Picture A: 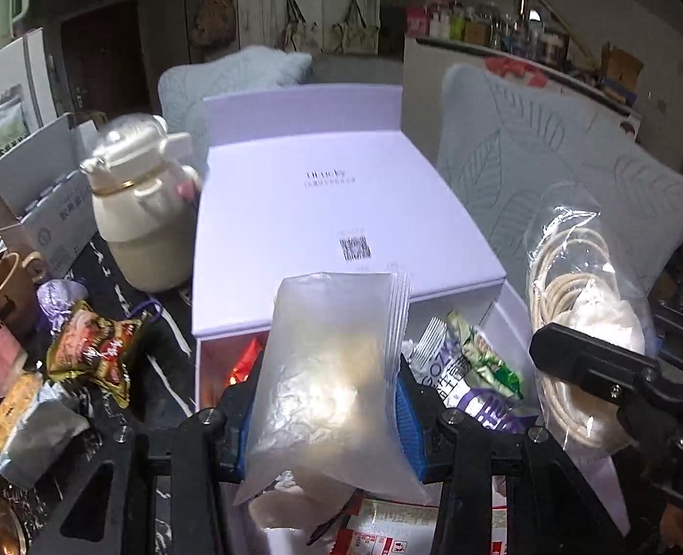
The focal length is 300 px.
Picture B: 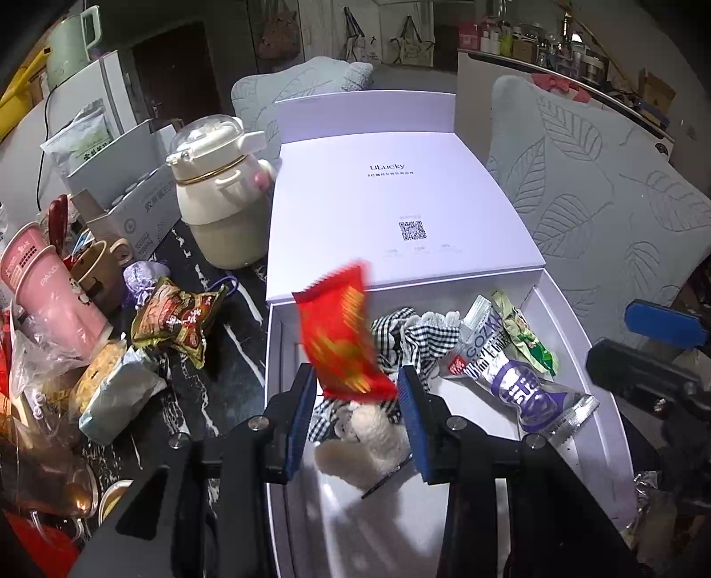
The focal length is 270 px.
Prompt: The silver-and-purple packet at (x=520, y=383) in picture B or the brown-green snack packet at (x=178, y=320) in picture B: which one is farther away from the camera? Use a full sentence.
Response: Comparing the silver-and-purple packet at (x=520, y=383) in picture B with the brown-green snack packet at (x=178, y=320) in picture B, the object at greater depth is the brown-green snack packet.

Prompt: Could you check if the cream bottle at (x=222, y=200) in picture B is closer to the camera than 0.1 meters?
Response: no

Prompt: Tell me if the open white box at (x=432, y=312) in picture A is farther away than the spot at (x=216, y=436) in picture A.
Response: yes

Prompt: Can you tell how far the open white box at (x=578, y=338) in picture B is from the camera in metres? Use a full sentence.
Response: Along the camera's viewing axis, the open white box at (x=578, y=338) in picture B is 0.152 meters out.

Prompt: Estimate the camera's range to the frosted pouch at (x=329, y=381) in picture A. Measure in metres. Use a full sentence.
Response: The frosted pouch at (x=329, y=381) in picture A has a depth from the camera of 0.086 meters.

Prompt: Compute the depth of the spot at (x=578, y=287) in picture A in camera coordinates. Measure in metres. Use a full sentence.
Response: The depth of the spot at (x=578, y=287) in picture A is 0.093 meters.

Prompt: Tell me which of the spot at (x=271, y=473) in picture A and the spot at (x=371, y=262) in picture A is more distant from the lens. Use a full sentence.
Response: Between the spot at (x=271, y=473) in picture A and the spot at (x=371, y=262) in picture A, the one lying at greater depth is the spot at (x=371, y=262) in picture A.

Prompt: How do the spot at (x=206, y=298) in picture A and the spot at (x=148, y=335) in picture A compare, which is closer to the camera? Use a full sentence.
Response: Measured from the camera, the closer of the spot at (x=206, y=298) in picture A and the spot at (x=148, y=335) in picture A is the spot at (x=206, y=298) in picture A.

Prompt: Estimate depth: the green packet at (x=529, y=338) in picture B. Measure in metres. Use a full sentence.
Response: The distance between the camera and the green packet at (x=529, y=338) in picture B comes out to 0.163 meters.

